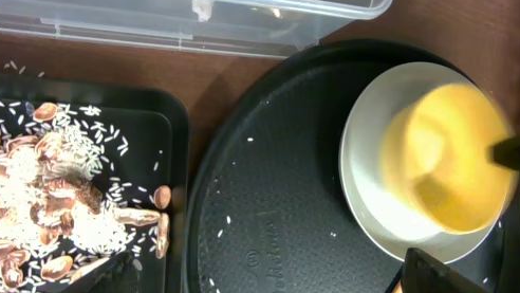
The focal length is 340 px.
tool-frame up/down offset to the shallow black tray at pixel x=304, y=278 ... 166 mm down.
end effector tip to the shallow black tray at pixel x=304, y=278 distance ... 225 mm.
